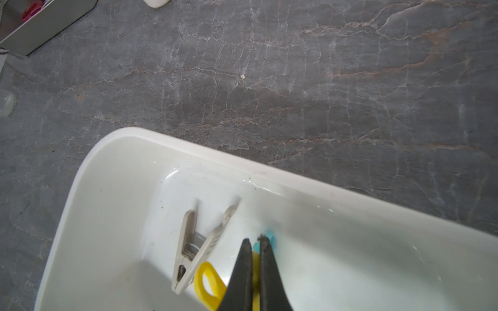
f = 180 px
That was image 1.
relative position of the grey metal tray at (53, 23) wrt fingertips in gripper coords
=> 31.0 centimetres to the left, 13.0 centimetres up and 25.7 centimetres forward from the fingertips.
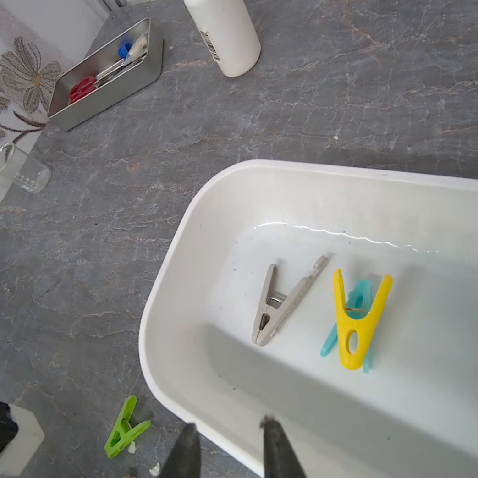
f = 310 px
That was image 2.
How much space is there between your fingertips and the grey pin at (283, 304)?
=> 13.9 centimetres from the fingertips.
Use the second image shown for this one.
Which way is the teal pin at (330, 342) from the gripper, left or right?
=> Easy: right.
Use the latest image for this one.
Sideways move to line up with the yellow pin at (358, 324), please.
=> Something like 7.8 centimetres to the right.
